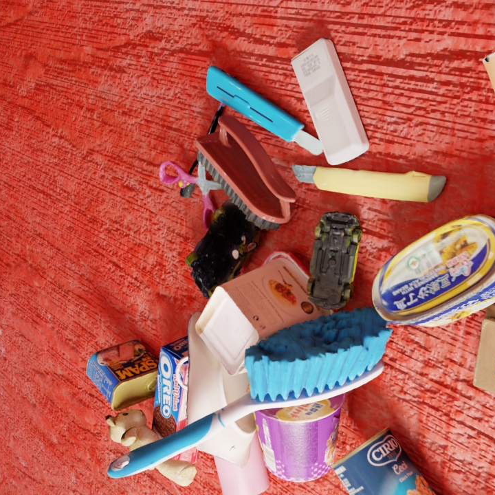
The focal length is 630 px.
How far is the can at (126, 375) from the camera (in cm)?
97.2
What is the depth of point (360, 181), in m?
0.64
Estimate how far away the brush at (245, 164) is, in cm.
73.0
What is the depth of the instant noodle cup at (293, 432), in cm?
72.7
